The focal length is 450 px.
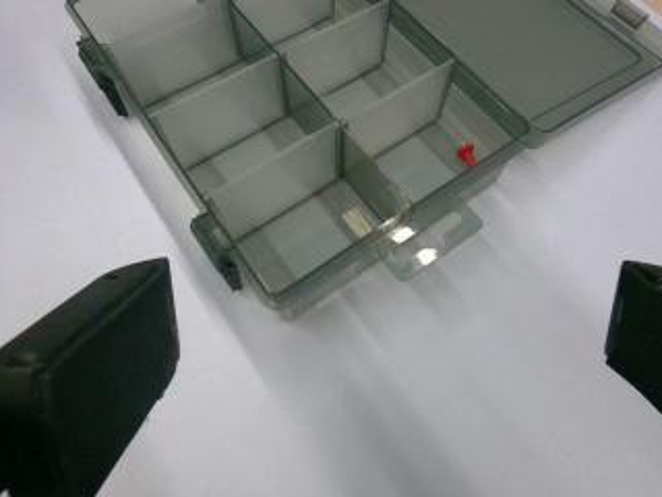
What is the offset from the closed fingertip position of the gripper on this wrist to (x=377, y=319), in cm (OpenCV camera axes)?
(0.6, 2.4, 8.2)

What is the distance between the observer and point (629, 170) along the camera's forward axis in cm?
22.1

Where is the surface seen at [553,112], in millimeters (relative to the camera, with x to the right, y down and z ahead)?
(118, -72, 232)

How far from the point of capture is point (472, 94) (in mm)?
203

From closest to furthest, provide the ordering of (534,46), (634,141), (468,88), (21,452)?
(21,452), (468,88), (634,141), (534,46)

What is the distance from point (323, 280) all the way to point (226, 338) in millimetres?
57

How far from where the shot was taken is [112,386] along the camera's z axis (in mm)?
68

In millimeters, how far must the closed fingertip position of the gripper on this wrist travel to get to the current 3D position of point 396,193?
70

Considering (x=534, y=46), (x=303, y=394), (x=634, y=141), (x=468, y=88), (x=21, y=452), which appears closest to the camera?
(x=21, y=452)

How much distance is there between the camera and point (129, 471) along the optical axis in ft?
0.565

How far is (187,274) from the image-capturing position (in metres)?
0.204

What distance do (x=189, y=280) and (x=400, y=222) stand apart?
9.8 centimetres

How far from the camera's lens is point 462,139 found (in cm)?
22.9

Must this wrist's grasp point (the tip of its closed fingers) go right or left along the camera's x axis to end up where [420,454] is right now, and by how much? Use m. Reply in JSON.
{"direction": "right", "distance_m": 0.020}

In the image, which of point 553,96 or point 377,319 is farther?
point 553,96

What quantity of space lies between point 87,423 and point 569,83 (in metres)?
0.268

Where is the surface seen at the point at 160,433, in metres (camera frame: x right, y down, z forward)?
(-0.066, 0.072, 0.177)

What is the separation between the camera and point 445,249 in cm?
16.8

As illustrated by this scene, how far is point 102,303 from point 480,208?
182 mm

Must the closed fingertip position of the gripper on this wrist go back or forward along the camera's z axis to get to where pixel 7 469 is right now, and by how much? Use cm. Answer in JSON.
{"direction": "back", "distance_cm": 5.4}

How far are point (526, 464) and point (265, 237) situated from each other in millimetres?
143

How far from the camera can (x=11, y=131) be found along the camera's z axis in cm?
24.0

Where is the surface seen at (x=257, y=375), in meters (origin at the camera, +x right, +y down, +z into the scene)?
(-0.030, 0.052, 0.185)

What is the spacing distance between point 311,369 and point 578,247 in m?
0.135

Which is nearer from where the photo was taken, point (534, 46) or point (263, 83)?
point (263, 83)

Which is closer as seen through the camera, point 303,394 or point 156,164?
point 303,394

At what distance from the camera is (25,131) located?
240 millimetres
